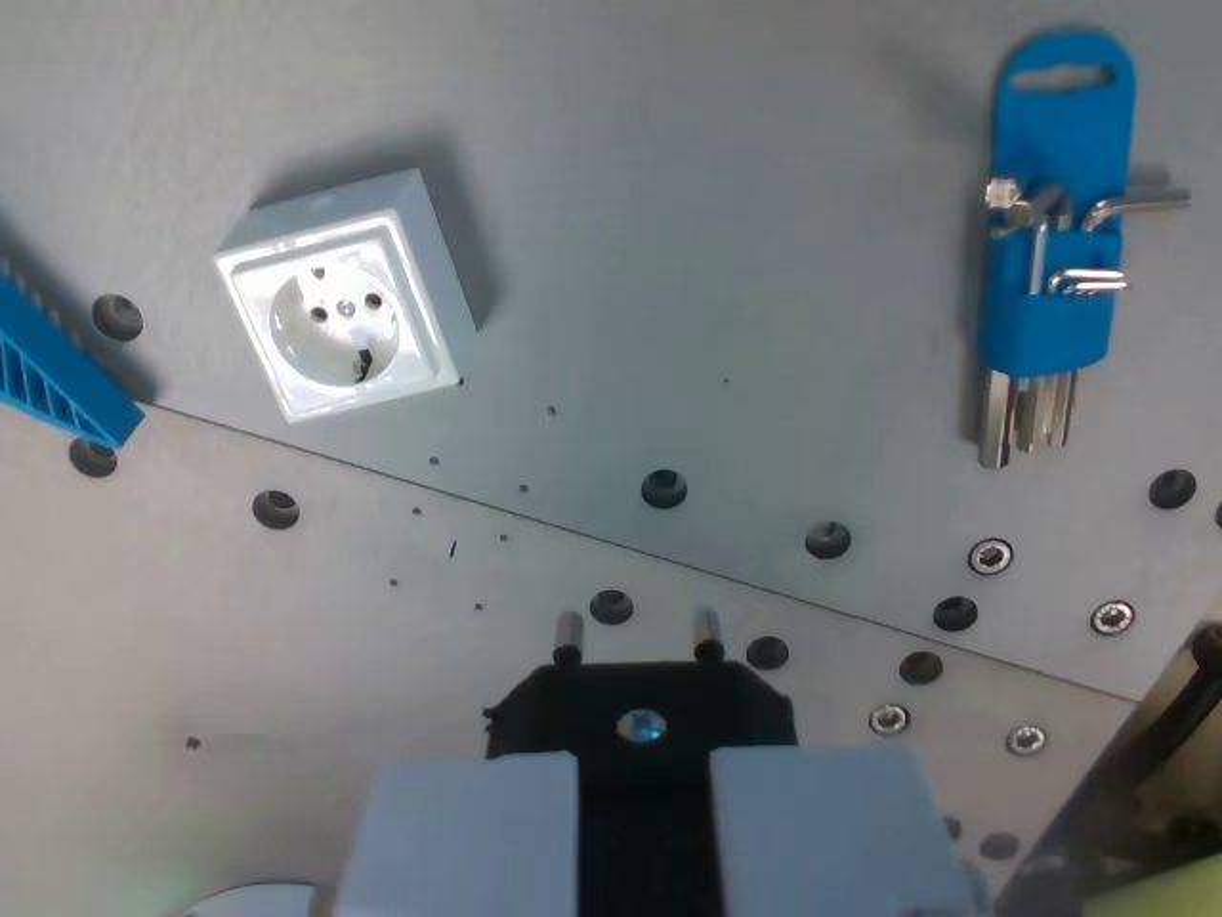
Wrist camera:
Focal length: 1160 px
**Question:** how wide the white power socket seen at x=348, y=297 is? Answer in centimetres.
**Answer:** 7.1 centimeters

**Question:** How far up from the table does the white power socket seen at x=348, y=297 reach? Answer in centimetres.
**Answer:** 5.1 centimeters

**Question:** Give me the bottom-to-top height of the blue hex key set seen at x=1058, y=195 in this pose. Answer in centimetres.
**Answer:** 4.8 centimeters

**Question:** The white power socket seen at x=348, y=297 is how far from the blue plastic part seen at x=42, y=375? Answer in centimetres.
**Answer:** 11.0 centimeters

